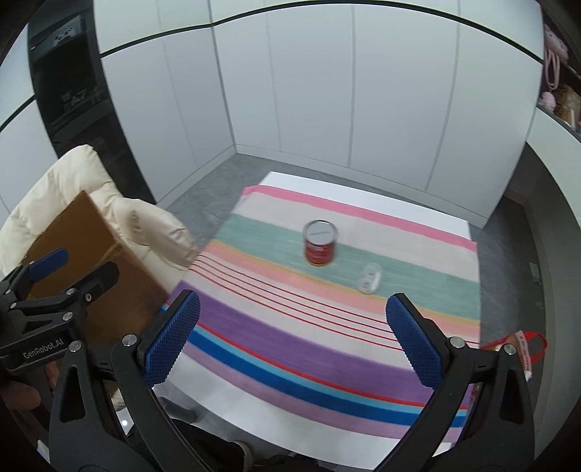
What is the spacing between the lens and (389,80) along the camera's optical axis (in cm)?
78.3

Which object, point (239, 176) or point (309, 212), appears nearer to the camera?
point (309, 212)

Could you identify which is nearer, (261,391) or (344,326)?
(261,391)

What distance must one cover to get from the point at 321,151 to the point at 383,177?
0.40 m

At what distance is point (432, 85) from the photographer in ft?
2.25

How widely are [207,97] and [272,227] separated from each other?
124.0cm

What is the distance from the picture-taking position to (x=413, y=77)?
2.326 ft

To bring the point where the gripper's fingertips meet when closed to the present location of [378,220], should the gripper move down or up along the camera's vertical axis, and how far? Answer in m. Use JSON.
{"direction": "up", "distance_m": 0.055}

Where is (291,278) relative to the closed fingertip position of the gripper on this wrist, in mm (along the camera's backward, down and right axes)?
(-251, 49, -2)

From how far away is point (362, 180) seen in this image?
126.8cm

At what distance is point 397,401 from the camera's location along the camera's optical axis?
0.22 m

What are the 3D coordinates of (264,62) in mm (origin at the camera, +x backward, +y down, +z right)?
(-1006, -944, -153)

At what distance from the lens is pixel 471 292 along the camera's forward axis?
31.5 centimetres

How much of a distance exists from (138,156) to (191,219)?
48.6 centimetres

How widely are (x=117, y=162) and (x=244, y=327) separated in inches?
43.78

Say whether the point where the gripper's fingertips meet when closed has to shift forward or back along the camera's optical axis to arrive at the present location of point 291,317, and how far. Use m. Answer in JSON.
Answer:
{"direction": "forward", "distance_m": 0.203}

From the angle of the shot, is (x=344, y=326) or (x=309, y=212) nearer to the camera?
(x=344, y=326)

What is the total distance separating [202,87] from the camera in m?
1.13

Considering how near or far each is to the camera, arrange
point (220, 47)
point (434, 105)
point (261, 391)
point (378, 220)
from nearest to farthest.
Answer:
point (261, 391), point (378, 220), point (434, 105), point (220, 47)

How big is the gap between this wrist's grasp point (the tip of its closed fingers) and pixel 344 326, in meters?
0.23

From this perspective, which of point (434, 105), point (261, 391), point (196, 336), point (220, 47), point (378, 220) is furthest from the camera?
point (220, 47)

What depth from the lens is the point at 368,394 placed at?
236 millimetres

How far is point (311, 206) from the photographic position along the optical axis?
49.9 cm

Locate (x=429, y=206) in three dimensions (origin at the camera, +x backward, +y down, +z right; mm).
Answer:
(-1116, -129, 799)

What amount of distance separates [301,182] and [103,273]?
0.50 metres

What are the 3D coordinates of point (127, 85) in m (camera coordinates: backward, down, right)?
(-0.712, -0.721, -0.823)

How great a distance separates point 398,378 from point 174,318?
320 millimetres
